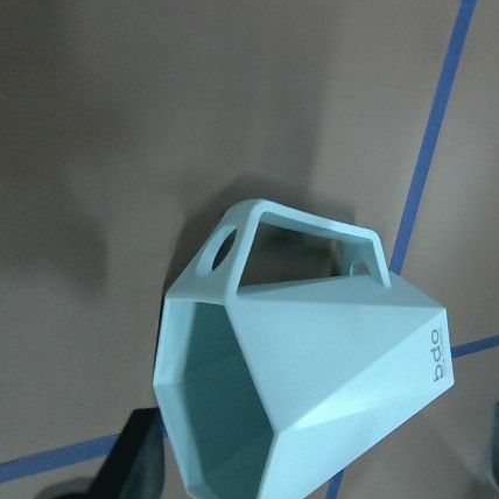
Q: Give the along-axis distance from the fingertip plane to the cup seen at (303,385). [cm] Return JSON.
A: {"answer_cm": 1.1}
